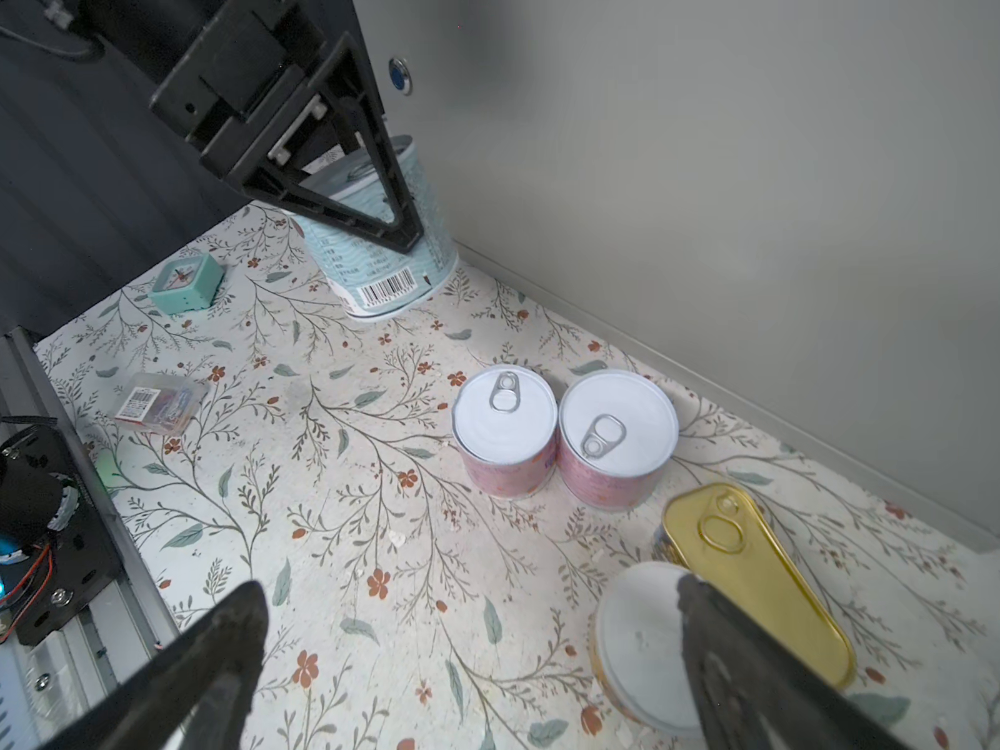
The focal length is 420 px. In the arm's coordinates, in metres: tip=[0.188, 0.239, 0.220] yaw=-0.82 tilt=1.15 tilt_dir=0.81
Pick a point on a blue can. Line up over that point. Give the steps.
Blue can: pixel (379, 279)
Spot straight below the gripper: (519, 682)
Error right in the picture: about -0.050 m
Error up in the picture: about 0.144 m
Picture right, in the arm's axes = (cos(yaw), sin(yaw)) = (cos(-0.82), sin(-0.82)) = (0.682, -0.731)
Picture up, in the arm's axes = (-sin(yaw), cos(yaw)) = (0.731, 0.682)
Move = error right * picture right + error up * picture up = -0.050 * (0.682, -0.731) + 0.144 * (0.731, 0.682) = (0.071, 0.135) m
Goal = tip + move = (0.188, 0.239) + (0.071, 0.135) = (0.259, 0.374) m
Length of the move = sqrt(0.071^2 + 0.135^2) = 0.153 m
Lined up before the move (within 0.02 m)? 0.153 >= 0.02, so no
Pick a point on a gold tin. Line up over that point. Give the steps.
Gold tin: pixel (717, 537)
Spot straight below the gripper: (519, 682)
Error right in the picture: about 0.120 m
Error up in the picture: about 0.057 m
Picture right, in the arm's axes = (cos(yaw), sin(yaw)) = (cos(-0.82), sin(-0.82)) = (0.682, -0.731)
Picture up, in the arm's axes = (-sin(yaw), cos(yaw)) = (0.731, 0.682)
Move = error right * picture right + error up * picture up = 0.120 * (0.682, -0.731) + 0.057 * (0.731, 0.682) = (0.124, -0.049) m
Goal = tip + move = (0.188, 0.239) + (0.124, -0.049) = (0.312, 0.190) m
Length of the move = sqrt(0.124^2 + (-0.049)^2) = 0.133 m
Lined up before the move (within 0.02 m)? 0.133 >= 0.02, so no
